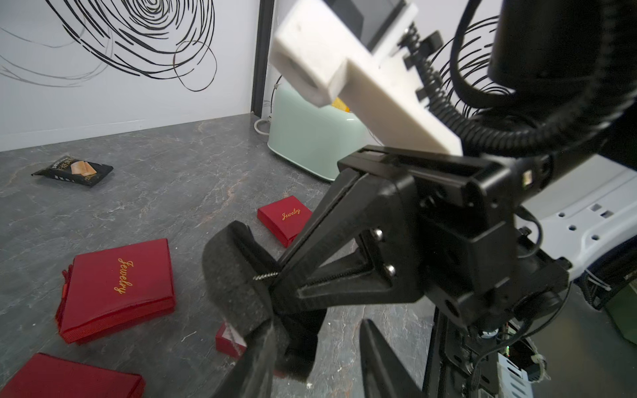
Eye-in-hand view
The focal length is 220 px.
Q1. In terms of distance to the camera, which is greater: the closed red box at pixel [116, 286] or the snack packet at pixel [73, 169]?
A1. the snack packet

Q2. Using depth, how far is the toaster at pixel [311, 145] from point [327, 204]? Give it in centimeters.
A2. around 41.6 centimetres

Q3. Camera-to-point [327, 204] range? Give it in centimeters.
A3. around 12.2 centimetres

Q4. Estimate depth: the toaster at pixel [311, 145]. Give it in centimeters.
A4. around 51.8 centimetres

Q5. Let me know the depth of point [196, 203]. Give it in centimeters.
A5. around 39.8 centimetres

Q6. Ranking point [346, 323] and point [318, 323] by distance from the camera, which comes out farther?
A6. point [346, 323]

